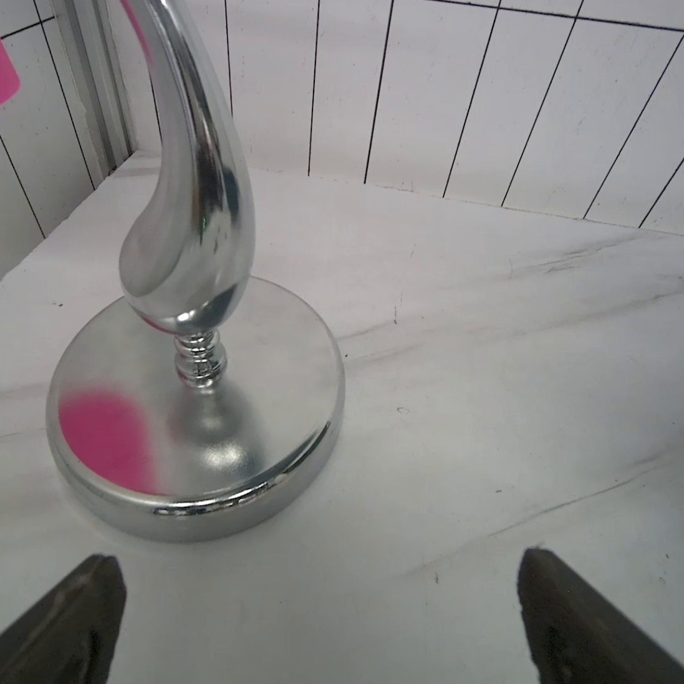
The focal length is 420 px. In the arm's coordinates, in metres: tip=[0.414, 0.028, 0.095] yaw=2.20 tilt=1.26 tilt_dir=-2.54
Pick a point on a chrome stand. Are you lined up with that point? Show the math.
Chrome stand: at (193, 426)
Going straight down, the gripper lands at: (281, 647)
Error right in the image: about -0.042 m
Error up in the image: about 0.073 m
Image right, in the arm's axes = (cos(yaw), sin(yaw)) = (cos(2.20), sin(2.20)) = (-0.589, 0.808)
Image up, in the arm's axes = (-sin(yaw), cos(yaw)) = (-0.808, -0.589)
Move = error right * image right + error up * image up = -0.042 * (-0.589, 0.808) + 0.073 * (-0.808, -0.589) = (-0.034, -0.077) m
Goal = tip + move = (0.414, 0.028) + (-0.034, -0.077) = (0.380, -0.049) m
Length of the move = sqrt((-0.034)^2 + (-0.077)^2) = 0.084 m
Lined up (within 0.02 m)? 0.084 >= 0.02, so no
